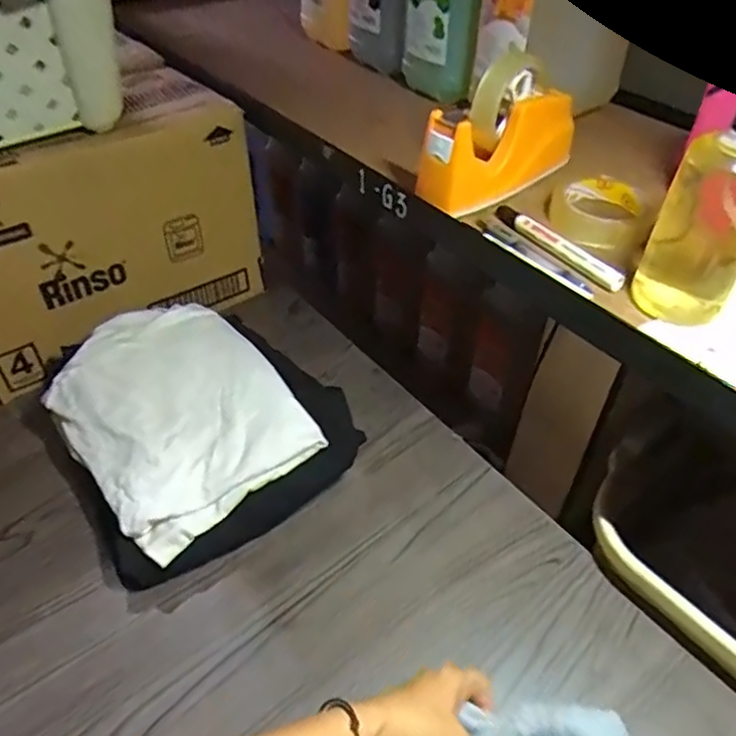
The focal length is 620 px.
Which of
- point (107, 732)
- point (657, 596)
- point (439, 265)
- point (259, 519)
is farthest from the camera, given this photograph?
point (439, 265)

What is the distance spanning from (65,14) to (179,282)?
0.338m

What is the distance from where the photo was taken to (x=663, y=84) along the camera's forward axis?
31.12 inches

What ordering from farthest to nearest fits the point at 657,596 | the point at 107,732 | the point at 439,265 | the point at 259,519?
the point at 439,265 → the point at 259,519 → the point at 657,596 → the point at 107,732

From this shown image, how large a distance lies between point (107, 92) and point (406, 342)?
2.067ft

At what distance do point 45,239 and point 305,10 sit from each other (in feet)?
1.768

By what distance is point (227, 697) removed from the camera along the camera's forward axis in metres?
0.549

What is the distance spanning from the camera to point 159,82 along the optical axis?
851 mm

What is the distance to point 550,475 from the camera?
2.607ft

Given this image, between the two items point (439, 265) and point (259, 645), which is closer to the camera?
point (259, 645)

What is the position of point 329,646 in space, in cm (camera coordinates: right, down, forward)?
(-3.7, 26.2, 58.3)

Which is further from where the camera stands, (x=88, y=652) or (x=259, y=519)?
(x=259, y=519)

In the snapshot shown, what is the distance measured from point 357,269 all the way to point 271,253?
1.200ft

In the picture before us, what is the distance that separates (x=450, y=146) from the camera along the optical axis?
575mm

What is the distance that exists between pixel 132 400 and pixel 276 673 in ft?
1.035

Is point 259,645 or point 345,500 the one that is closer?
point 259,645

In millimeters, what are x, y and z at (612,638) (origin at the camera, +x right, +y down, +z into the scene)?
(232, 257, 585)

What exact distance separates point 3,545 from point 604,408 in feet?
2.184

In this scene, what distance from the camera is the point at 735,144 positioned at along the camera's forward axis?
0.422m

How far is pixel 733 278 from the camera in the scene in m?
0.464

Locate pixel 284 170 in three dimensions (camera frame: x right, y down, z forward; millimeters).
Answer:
(-175, -412, 1288)

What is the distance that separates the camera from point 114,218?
74.4 cm

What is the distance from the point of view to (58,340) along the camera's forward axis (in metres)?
0.787
